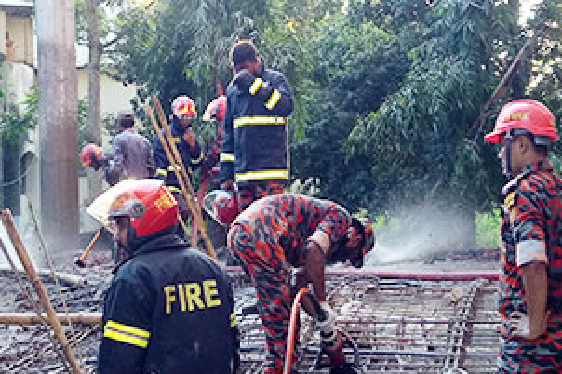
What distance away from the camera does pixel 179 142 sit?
1029 cm

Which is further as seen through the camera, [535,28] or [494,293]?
[535,28]

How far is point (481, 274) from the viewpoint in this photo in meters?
8.15

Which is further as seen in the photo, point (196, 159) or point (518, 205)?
point (196, 159)

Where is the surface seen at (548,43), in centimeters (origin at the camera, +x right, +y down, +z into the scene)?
(426, -229, 1389)

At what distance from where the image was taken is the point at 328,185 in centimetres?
1587

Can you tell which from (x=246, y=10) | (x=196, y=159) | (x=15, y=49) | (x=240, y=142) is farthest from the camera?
(x=15, y=49)

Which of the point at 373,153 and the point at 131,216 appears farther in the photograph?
the point at 373,153

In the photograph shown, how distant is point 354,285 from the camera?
8.14m

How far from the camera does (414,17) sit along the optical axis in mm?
15606

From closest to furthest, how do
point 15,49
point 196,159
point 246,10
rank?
point 196,159 → point 246,10 → point 15,49

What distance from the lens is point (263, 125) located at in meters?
7.10

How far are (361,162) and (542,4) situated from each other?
4072 mm

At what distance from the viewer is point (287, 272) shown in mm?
4904

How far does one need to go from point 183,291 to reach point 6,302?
20.4 ft

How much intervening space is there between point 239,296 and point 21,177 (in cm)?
1471

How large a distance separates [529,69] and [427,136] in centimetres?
204

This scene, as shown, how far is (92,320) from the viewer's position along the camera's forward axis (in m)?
6.68

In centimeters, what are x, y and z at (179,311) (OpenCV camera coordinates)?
(-37, 45, 315)

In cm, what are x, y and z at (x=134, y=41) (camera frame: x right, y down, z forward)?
(-279, -277, 1671)

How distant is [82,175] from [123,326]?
20.8m

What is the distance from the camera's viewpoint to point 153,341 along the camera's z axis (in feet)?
10.3

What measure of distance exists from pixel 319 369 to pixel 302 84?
8.57 metres
